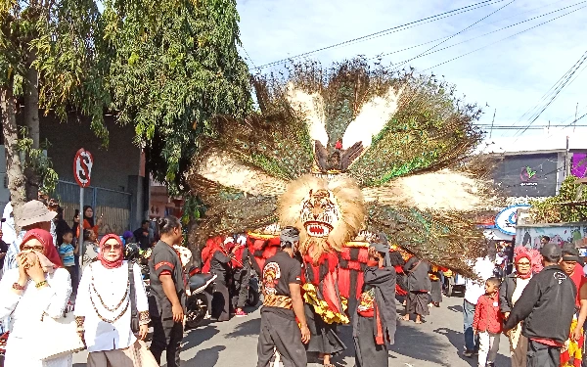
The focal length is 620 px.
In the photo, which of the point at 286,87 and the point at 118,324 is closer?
the point at 118,324

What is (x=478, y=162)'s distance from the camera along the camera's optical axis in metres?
6.58

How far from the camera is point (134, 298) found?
189 inches

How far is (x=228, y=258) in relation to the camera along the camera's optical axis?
10469 millimetres

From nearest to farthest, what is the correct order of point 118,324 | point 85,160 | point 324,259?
point 118,324, point 324,259, point 85,160

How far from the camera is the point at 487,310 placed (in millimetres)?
7445

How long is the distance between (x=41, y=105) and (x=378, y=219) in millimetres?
5745

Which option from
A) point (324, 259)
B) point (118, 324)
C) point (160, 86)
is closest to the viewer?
point (118, 324)

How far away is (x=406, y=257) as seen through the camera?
8.52m

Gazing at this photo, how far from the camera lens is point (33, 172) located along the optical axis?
8734 millimetres

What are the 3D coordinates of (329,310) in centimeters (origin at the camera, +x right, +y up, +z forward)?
(36, -129, 626)

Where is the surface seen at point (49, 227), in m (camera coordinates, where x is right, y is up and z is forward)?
(-1.98, -0.36, 5.00)

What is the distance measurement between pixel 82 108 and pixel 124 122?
14.0 feet

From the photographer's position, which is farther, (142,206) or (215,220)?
(142,206)

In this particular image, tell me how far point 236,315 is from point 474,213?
5.84 m

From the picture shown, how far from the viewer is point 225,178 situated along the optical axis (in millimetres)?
7055

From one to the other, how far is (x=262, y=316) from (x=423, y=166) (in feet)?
7.72

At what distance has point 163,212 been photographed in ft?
96.2

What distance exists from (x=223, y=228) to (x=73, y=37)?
3.72m

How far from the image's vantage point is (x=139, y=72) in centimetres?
1313

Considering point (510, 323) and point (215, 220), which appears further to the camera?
point (215, 220)

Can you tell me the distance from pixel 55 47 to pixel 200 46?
211 inches

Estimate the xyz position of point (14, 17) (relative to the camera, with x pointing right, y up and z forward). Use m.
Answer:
(-3.69, 2.20, 8.14)
